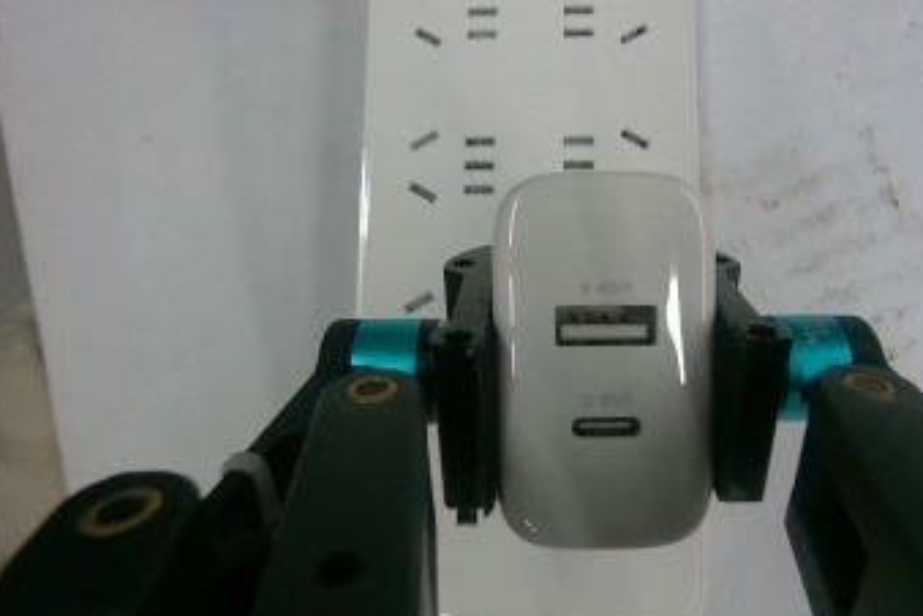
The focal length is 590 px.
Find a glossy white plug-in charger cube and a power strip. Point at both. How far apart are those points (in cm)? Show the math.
Glossy white plug-in charger cube: pixel (605, 252), depth ≈ 9.2 cm
Power strip: pixel (524, 88), depth ≈ 15.3 cm
Difference in the image plane ≈ 5.2 cm
Depth difference = 15.3 - 9.2 = 6.1 cm
Distance = √(difference in the image plane² + depth difference²) = √(5.2² + 6.1²) = 8.0 cm
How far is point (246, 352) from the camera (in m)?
0.179
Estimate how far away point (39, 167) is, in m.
0.188
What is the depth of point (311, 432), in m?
0.068
